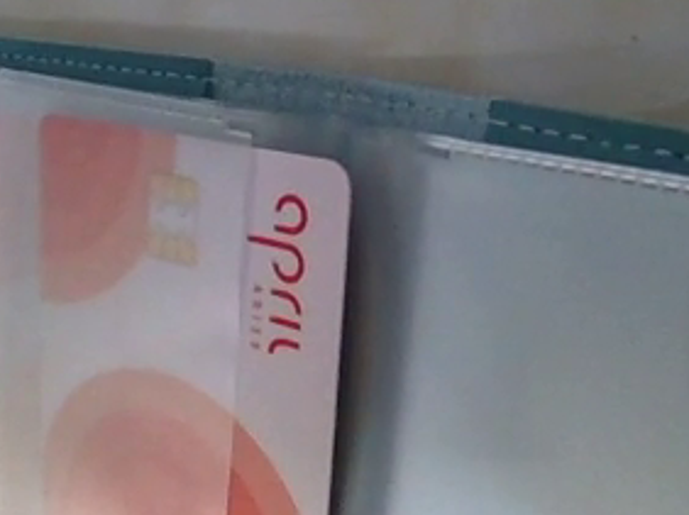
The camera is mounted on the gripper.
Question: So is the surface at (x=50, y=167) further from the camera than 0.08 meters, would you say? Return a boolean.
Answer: true

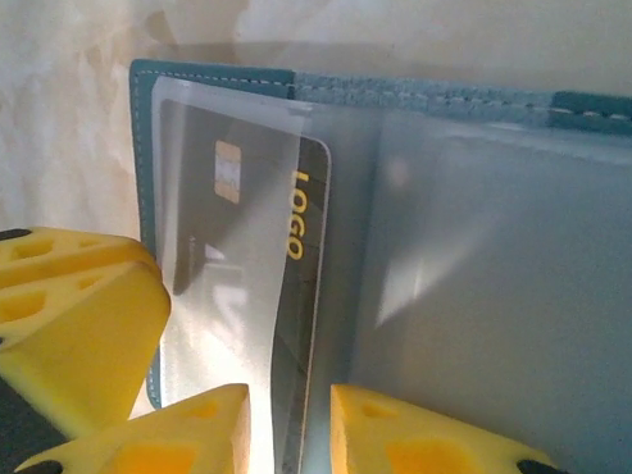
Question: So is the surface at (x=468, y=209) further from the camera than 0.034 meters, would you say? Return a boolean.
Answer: true

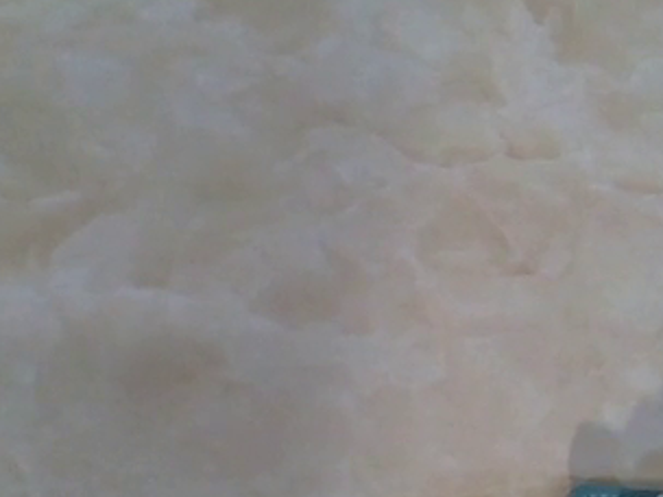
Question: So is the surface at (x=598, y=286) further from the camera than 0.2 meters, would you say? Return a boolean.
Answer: true

